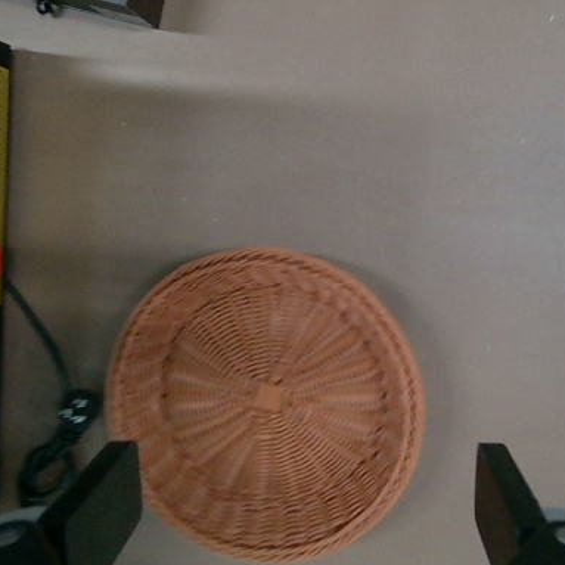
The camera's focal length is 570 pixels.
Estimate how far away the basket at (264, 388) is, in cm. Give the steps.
Physical span ≈ 29.1 cm
Edges: (195, 262), (340, 547)
Apparent span = √((340 − 195)² + (547 − 262)²) = 320 px
Depth = focal length × physical span ÷ apparent span = 570 × 29.1 ÷ 320 = 51.8 cm
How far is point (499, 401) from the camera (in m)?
0.553
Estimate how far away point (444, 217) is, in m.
0.541
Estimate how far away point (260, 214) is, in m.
0.554
